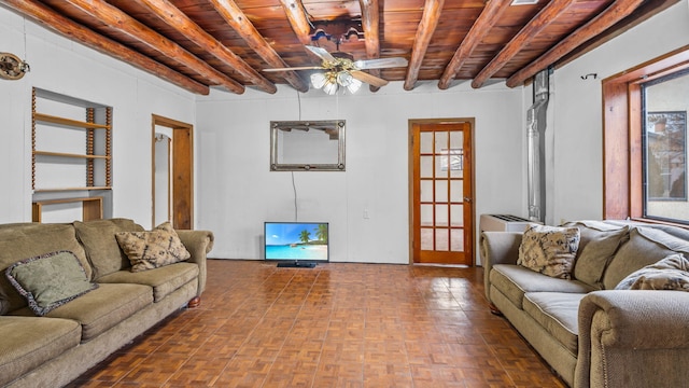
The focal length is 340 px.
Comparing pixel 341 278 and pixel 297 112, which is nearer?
pixel 341 278

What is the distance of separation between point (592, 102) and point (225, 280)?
14.7ft

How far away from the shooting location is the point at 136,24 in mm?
2893

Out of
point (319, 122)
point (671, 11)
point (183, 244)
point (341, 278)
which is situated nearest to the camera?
point (671, 11)

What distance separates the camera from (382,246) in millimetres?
5070

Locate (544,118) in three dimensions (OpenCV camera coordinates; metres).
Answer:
(2.51, -0.95, 4.26)

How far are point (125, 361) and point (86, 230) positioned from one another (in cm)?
120

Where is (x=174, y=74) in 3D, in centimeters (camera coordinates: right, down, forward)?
(-215, -151, 430)

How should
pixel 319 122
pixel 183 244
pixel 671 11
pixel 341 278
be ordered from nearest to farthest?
pixel 671 11 → pixel 183 244 → pixel 341 278 → pixel 319 122

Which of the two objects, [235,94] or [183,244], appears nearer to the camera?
[183,244]

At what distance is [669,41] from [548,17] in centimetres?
86

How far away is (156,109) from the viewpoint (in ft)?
14.5

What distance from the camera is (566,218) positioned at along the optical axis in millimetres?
3854

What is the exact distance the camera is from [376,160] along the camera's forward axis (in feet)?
16.5

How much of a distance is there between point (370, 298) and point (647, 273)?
230 cm

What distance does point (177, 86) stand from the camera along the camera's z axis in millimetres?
4840

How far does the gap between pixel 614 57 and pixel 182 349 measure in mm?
4382

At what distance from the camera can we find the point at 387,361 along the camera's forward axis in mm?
2318

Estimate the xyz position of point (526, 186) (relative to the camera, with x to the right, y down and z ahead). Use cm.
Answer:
(256, -10, 475)

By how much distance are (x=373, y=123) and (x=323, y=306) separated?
281 centimetres

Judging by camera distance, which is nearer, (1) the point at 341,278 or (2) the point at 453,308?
(2) the point at 453,308

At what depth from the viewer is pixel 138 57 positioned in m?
3.63

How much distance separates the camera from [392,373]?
2.18 metres
